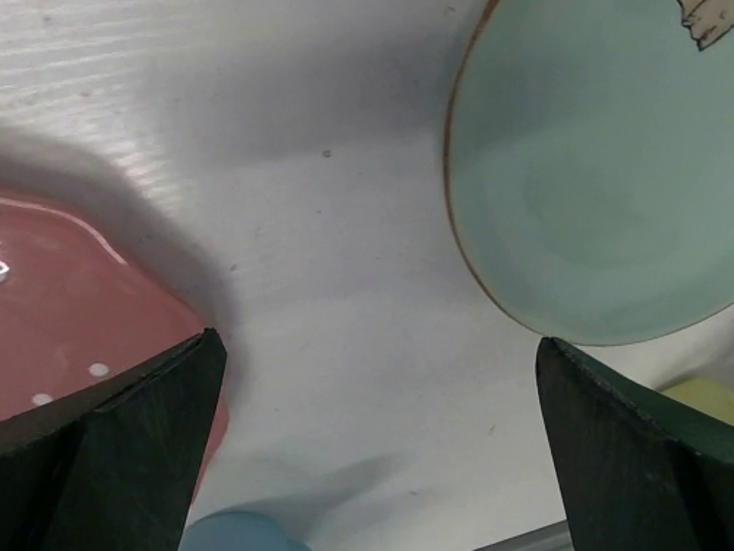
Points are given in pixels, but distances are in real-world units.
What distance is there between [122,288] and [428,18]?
14.1 cm

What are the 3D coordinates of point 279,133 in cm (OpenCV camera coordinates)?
(-3.0, -4.9, 19.8)

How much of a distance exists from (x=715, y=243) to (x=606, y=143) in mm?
92

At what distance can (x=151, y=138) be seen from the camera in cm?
19.1

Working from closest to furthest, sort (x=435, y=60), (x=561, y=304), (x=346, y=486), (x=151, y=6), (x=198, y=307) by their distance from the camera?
(x=151, y=6) < (x=435, y=60) < (x=198, y=307) < (x=561, y=304) < (x=346, y=486)

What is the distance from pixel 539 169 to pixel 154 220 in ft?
0.485

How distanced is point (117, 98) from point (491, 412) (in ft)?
0.734

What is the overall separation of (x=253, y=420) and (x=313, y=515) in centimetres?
8.1

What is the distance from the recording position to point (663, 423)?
8.6cm

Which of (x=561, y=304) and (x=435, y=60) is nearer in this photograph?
(x=435, y=60)

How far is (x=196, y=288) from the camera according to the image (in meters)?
0.223

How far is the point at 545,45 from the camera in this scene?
20.0 centimetres

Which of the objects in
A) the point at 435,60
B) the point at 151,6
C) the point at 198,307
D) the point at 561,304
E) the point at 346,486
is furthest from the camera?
the point at 346,486

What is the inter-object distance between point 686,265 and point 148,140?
0.246 m

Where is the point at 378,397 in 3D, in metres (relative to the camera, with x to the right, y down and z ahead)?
(0.006, 0.059, 0.273)

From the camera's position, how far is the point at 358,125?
20.2 centimetres

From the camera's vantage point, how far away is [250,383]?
25.3 cm

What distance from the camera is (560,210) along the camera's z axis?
238mm

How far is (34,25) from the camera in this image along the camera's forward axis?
16.8 cm

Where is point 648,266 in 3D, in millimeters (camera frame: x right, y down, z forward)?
(136, -4, 266)

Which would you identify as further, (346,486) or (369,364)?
(346,486)

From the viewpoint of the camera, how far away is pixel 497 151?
21.7 cm

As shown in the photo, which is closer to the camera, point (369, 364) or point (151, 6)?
point (151, 6)
